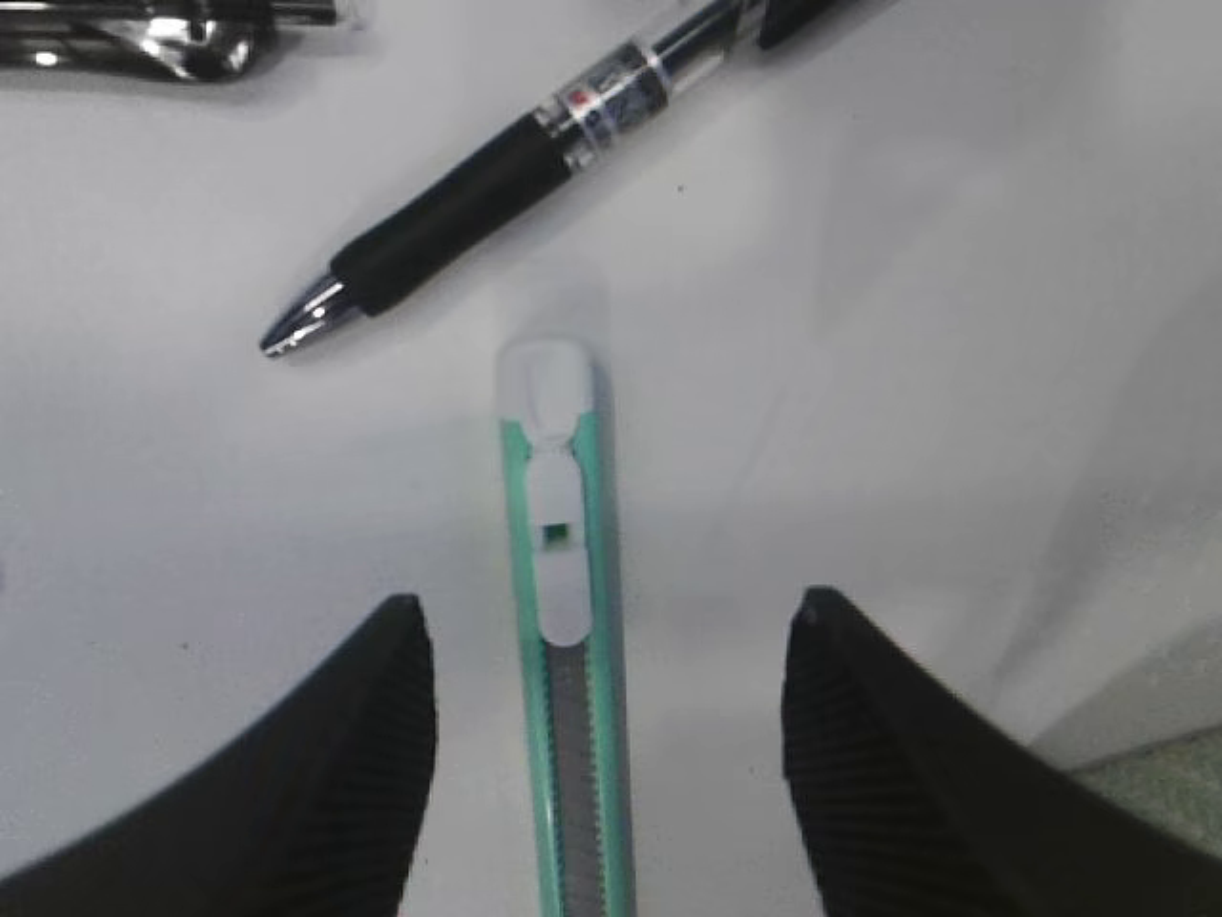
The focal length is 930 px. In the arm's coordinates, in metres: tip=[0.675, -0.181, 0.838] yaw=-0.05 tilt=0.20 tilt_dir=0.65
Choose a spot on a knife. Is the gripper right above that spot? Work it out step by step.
Knife: at (571, 726)
Going straight down, the gripper lands at: (572, 522)
Gap right in the image: about 0.000 m
Gap up in the image: about -0.039 m
Image right, in the arm's axes = (cos(yaw), sin(yaw)) = (cos(-0.05), sin(-0.05)) = (0.999, -0.050)
Image up, in the arm's axes = (-sin(yaw), cos(yaw)) = (0.050, 0.999)
Move = gap right * image right + gap up * image up = 0.000 * (0.999, -0.050) + (-0.039) * (0.050, 0.999) = (-0.002, -0.039) m
Goal = tip + move = (0.675, -0.181) + (-0.002, -0.039) = (0.673, -0.220) m
Distance to move = sqrt((-0.002)^2 + (-0.039)^2) = 0.039 m
Lined up (within 0.02 m)? 0.039 >= 0.02, so no
